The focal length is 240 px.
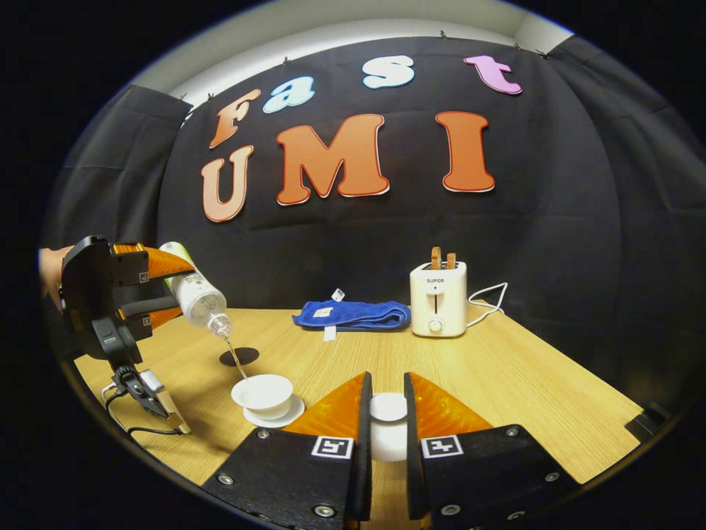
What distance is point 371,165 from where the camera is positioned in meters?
0.634

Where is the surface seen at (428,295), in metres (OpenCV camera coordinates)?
(0.149, 0.069, 0.447)

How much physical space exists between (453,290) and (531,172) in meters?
0.468

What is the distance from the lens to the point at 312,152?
0.683 metres

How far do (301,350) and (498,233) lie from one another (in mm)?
605

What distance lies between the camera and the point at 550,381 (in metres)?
0.203

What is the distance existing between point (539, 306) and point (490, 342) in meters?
0.314

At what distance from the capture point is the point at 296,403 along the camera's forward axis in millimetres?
252

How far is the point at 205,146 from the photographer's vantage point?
0.834m

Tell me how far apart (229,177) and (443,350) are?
0.959 metres

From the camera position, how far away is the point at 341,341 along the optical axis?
503 mm

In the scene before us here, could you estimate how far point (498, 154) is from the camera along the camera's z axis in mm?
501

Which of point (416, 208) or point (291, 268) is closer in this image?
point (416, 208)

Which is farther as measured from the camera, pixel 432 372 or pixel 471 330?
pixel 471 330

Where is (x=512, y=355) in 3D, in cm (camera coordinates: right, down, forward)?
(26.6, 17.7, 30.7)

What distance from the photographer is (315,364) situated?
0.399 m

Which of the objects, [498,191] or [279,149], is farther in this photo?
[279,149]
